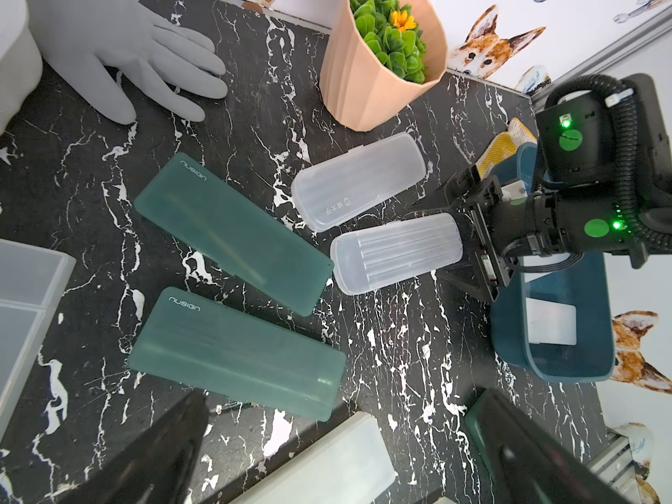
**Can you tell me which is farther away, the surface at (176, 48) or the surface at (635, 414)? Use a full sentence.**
Comparing the surface at (176, 48) with the surface at (635, 414), the object at greater depth is the surface at (635, 414).

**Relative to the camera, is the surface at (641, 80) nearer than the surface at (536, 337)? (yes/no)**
yes

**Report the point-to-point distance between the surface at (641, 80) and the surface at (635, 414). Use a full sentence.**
Measured in 3D, the distance from the surface at (641, 80) to the surface at (635, 414) is 69.1 centimeters.

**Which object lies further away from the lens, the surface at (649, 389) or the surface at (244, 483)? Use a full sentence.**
From the camera's viewpoint, the farther of the surface at (649, 389) and the surface at (244, 483) is the surface at (649, 389).

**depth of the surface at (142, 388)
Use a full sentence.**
The surface at (142, 388) has a depth from the camera of 26.0 centimeters.

